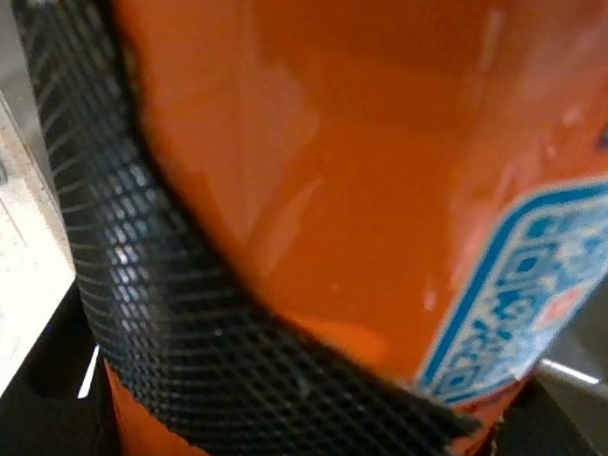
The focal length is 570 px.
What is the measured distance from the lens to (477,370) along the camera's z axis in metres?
0.071

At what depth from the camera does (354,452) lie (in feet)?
0.237

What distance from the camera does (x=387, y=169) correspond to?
5.4 centimetres

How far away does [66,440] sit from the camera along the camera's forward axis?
0.248 feet

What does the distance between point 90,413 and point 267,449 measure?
2.9cm

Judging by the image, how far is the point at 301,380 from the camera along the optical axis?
6.6 centimetres

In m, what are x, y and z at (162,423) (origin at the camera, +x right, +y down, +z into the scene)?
(-0.019, 0.027, 0.074)

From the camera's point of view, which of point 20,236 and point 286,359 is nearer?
point 286,359

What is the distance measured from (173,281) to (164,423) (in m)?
0.025

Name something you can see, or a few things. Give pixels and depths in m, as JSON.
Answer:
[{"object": "orange bottle", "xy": [345, 155], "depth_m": 0.053}]

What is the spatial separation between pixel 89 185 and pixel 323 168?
2.5 cm

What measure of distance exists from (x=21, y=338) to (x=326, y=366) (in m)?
0.573

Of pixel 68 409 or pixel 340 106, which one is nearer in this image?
pixel 340 106

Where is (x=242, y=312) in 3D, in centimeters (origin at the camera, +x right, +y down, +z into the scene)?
(-0.7, 0.9, 6.1)

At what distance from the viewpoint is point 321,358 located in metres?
0.064

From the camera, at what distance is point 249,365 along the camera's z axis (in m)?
0.065

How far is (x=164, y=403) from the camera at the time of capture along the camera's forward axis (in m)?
0.071
